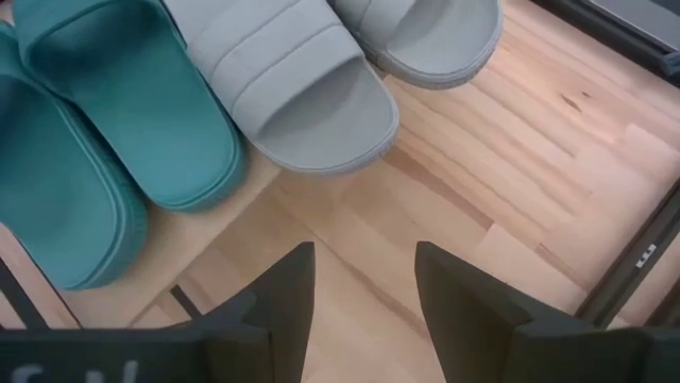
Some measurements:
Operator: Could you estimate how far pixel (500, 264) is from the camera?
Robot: approx. 37 cm
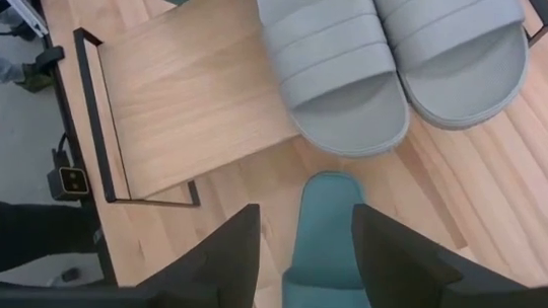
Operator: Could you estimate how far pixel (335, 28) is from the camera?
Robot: approx. 27 cm
